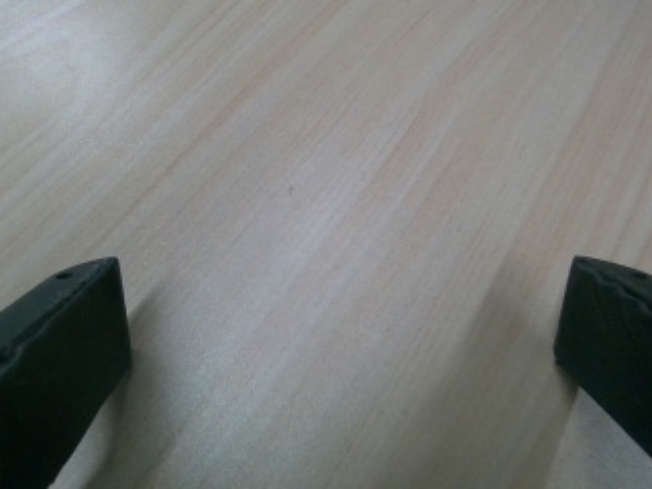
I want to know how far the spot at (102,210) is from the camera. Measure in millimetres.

Around 110 millimetres.

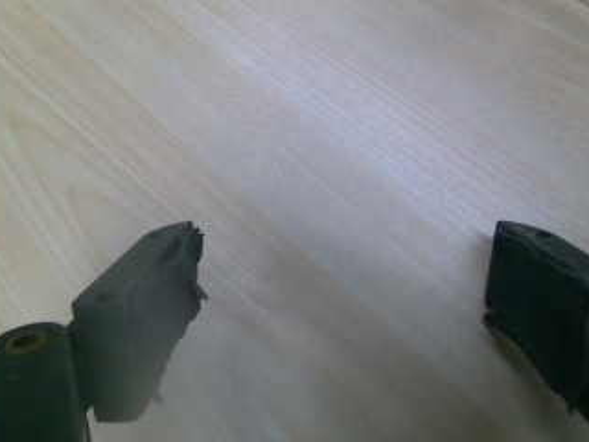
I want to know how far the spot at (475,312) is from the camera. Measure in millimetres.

Around 103 millimetres.

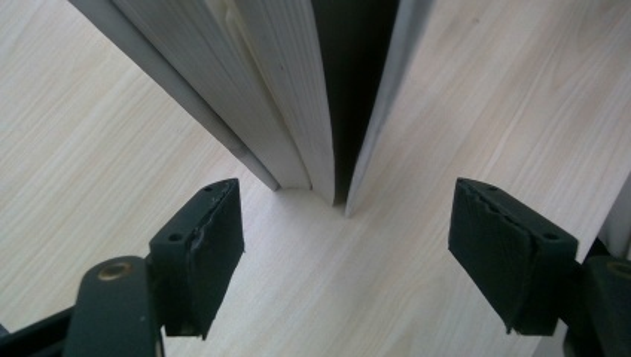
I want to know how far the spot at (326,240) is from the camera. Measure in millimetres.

Around 235 millimetres.

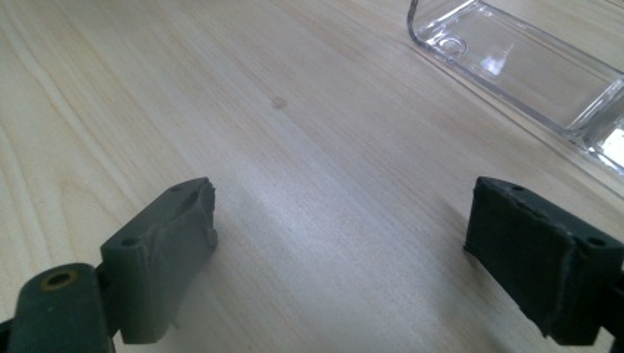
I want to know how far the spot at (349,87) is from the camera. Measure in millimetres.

Around 135 millimetres.

